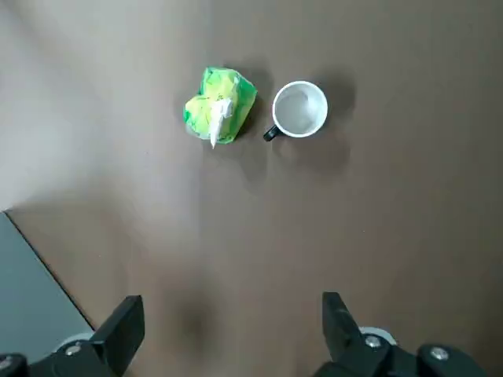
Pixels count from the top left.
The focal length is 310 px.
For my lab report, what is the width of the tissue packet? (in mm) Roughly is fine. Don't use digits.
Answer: ninety-eight millimetres
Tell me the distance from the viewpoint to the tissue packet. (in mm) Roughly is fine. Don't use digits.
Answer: five hundred twenty-six millimetres
